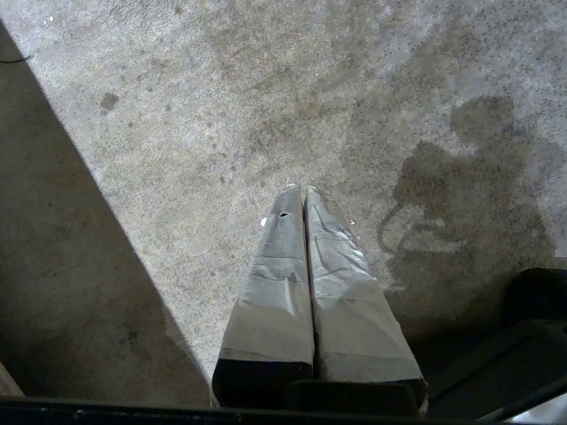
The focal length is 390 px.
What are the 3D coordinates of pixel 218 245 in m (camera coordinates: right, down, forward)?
(-0.089, 0.045, 0.515)

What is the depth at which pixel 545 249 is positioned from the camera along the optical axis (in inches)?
20.36

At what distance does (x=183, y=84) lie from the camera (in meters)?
0.468

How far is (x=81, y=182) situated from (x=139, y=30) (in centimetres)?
20.8

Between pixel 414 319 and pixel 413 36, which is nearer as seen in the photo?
pixel 413 36

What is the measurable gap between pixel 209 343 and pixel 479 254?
39.2cm

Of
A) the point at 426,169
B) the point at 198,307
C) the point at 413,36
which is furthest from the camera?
the point at 198,307

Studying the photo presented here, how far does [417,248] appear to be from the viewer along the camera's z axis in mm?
517

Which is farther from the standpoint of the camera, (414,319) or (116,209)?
(414,319)

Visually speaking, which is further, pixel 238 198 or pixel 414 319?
pixel 414 319

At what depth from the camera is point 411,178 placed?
1.623 feet

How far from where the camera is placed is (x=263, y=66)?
463 millimetres

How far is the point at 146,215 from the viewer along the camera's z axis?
0.505 meters

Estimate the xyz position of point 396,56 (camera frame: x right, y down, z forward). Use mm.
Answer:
(133, -185, 461)

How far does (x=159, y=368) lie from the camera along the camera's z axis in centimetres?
55.9

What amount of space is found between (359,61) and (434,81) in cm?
9.3

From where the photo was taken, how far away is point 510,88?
470mm

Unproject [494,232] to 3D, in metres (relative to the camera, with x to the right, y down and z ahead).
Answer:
(0.274, 0.026, 0.511)

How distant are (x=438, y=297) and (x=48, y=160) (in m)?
0.556

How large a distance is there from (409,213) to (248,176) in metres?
0.215

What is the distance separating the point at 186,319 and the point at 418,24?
48.3cm

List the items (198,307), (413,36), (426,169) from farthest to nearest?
(198,307), (426,169), (413,36)

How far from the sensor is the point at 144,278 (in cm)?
52.7
